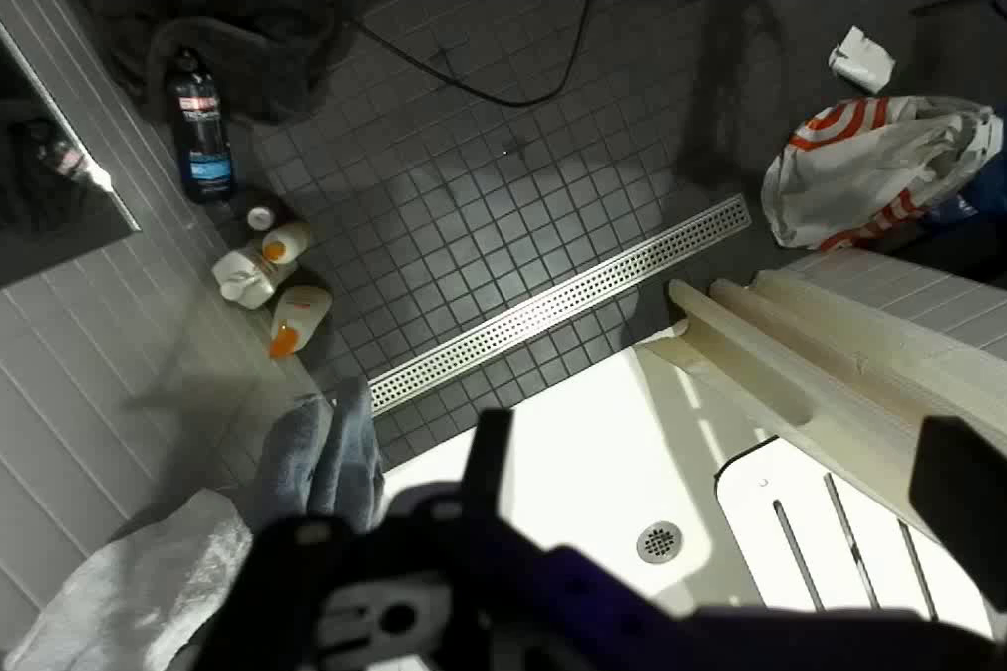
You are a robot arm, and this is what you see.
1. Say which is nearer to the lens: the dark bottle near (202,146) or the white face towel near (96,621). Tell me briefly.
It's the white face towel.
2. What is the real-world size of the dark bottle near (202,146) at its longest in cm? Tell me briefly.
I'd put the dark bottle near (202,146) at 23.5 centimetres.
3. From the dark bottle near (202,146), how far is the white face towel near (96,621) in cm? Tell me briefly.
Best guess: 81.9 centimetres.
